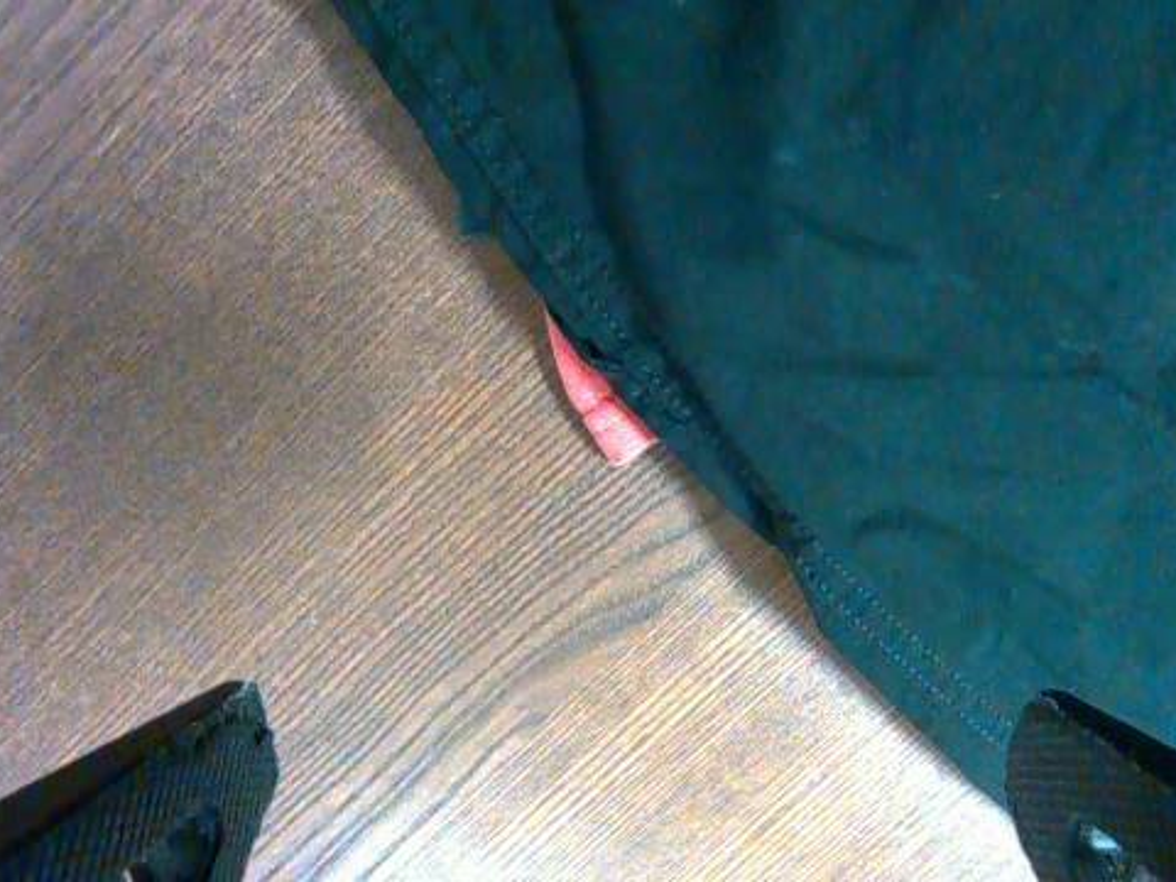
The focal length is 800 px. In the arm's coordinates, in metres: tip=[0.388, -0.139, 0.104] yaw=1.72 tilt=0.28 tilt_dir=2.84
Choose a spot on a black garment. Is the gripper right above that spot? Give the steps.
Black garment: pixel (976, 258)
Spot straight below the gripper: (588, 495)
Error right in the picture: about 0.099 m
Error up in the picture: about 0.061 m
Picture right, in the arm's axes = (cos(yaw), sin(yaw)) = (cos(1.72), sin(1.72)) = (-0.149, 0.989)
Picture up, in the arm's axes = (-sin(yaw), cos(yaw)) = (-0.989, -0.149)
Move = error right * picture right + error up * picture up = 0.099 * (-0.149, 0.989) + 0.061 * (-0.989, -0.149) = (-0.075, 0.089) m
Target = tip + move = (0.388, -0.139) + (-0.075, 0.089) = (0.313, -0.050) m
Length of the move = sqrt((-0.075)^2 + 0.089^2) = 0.116 m
Lined up (within 0.02 m)? 0.116 >= 0.02, so no
